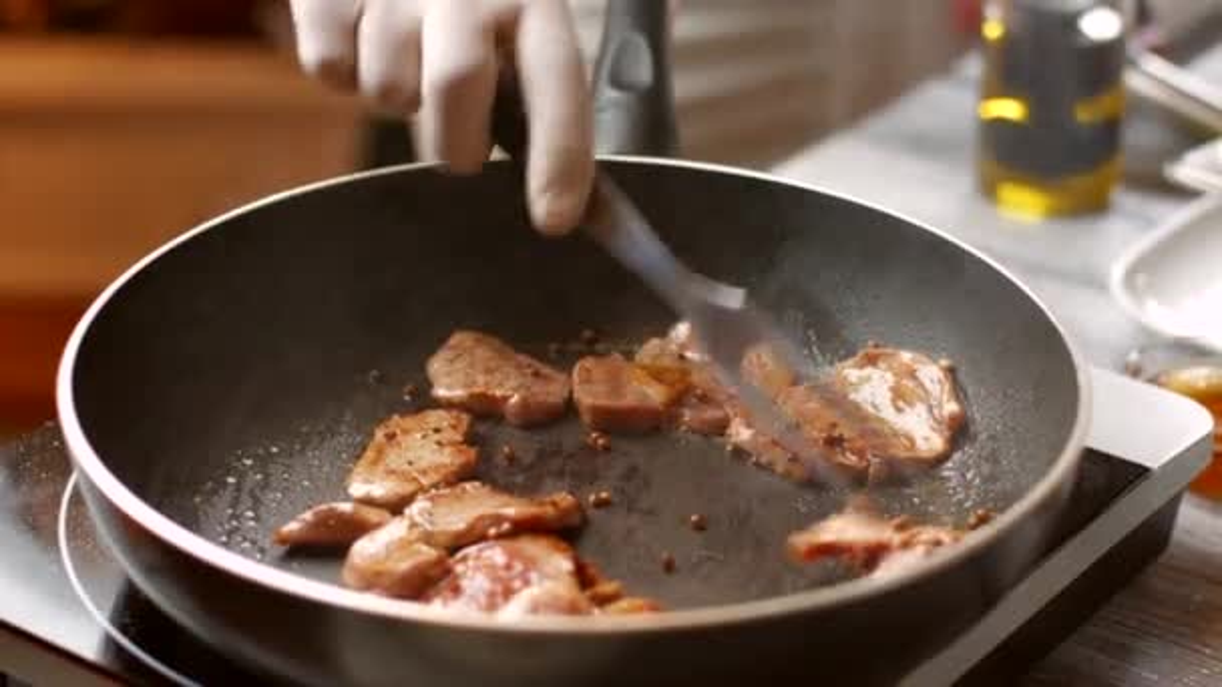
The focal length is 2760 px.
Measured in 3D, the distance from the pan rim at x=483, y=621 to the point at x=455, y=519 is 14.6 cm.
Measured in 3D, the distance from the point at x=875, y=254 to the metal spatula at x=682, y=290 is 9.7 cm.
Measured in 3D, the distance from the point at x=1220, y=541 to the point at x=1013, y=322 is 9.5 cm.
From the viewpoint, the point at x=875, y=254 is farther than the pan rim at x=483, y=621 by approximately 24.7 cm.
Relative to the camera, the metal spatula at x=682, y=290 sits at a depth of 85.0 cm.
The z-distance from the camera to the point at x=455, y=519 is 81.7 cm.
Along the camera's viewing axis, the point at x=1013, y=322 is 86.0 cm out.
